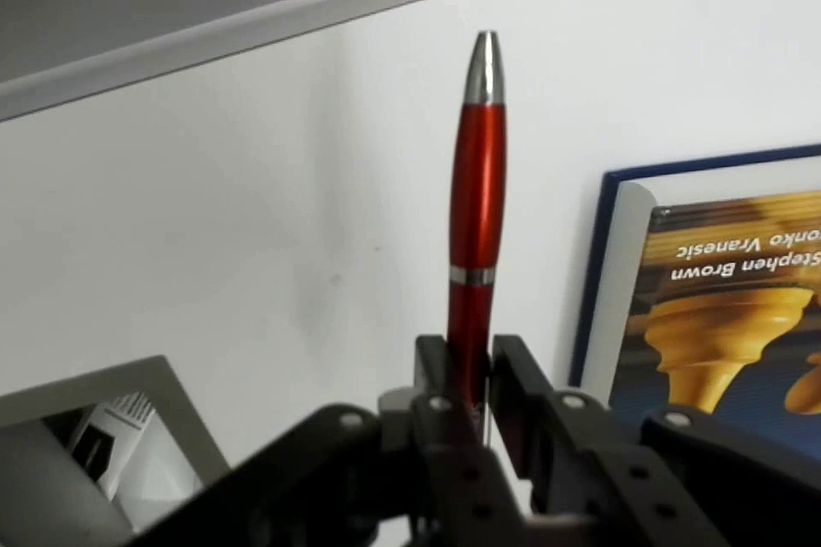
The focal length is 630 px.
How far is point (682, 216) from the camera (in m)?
0.236
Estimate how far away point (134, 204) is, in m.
0.253
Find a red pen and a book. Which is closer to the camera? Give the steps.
Red pen: pixel (479, 146), depth ≈ 15.2 cm
Book: pixel (737, 313), depth ≈ 26.8 cm
Depths: 15.2 < 26.8
Answer: red pen
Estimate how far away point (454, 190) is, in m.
0.159
